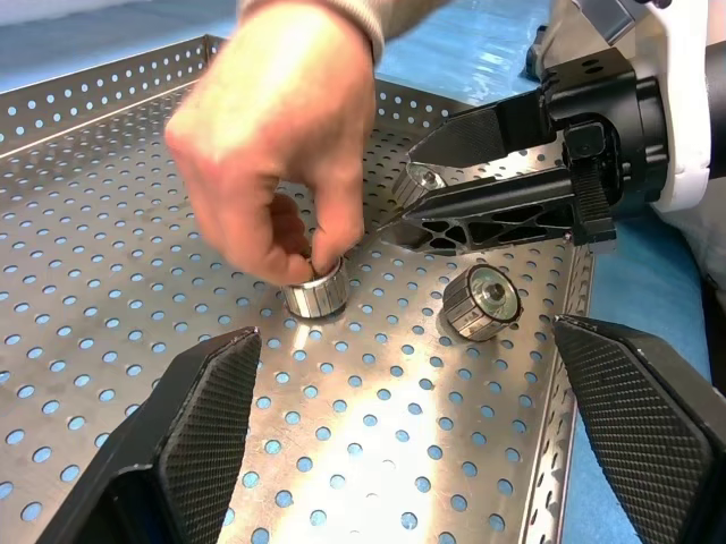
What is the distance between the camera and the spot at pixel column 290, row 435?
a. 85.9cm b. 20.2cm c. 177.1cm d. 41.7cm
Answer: b
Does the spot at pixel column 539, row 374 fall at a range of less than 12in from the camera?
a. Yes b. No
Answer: a
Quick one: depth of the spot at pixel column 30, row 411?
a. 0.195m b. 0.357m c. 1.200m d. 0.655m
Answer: a
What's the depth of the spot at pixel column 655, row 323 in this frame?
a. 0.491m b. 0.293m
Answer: b
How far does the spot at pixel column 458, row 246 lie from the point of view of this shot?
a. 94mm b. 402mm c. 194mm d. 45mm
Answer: c
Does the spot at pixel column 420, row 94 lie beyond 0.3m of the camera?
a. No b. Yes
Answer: b
